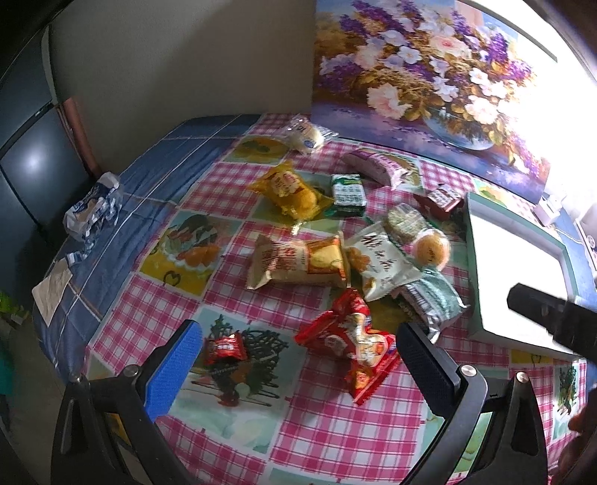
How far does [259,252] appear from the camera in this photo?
23.3 cm

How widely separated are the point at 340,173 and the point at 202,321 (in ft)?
0.965

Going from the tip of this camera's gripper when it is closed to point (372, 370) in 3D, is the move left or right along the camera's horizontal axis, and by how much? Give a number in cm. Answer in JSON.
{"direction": "right", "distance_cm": 6.1}

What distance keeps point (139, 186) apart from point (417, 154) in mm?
577

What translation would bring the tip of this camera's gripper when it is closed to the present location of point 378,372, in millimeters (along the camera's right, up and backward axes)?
(68, -62, -35)

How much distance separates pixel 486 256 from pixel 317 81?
0.432m

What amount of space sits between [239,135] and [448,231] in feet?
1.504

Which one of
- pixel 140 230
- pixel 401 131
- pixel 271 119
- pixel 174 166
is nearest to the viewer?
pixel 140 230

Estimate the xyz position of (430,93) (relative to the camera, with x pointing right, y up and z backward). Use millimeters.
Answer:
(252, 310, -298)

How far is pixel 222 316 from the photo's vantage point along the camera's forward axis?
22.2 centimetres

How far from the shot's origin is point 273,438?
0.484ft

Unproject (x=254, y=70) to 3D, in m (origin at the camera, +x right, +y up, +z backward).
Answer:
(-0.111, 0.479, -0.438)

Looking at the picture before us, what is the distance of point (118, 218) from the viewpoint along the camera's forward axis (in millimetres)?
326

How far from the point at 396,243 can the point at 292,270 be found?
13.1 cm

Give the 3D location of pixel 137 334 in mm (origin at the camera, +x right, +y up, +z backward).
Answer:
(-186, -90, -207)

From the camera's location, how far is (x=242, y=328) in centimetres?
21.4

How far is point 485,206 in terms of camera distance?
0.276 m

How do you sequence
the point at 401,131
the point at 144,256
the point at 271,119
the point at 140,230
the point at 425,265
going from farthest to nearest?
the point at 271,119 → the point at 401,131 → the point at 140,230 → the point at 144,256 → the point at 425,265

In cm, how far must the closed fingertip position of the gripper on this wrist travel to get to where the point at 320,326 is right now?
6.1

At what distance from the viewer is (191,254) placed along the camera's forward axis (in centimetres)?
26.9

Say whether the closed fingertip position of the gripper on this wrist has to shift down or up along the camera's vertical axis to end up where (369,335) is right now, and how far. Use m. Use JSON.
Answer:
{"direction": "down", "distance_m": 0.029}

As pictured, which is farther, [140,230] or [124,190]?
[124,190]

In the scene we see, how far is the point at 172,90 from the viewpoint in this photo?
0.516m

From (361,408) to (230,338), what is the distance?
0.446 ft

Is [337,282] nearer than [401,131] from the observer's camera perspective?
Yes

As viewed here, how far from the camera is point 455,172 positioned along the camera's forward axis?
36.0 cm

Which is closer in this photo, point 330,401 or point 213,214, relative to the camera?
point 330,401
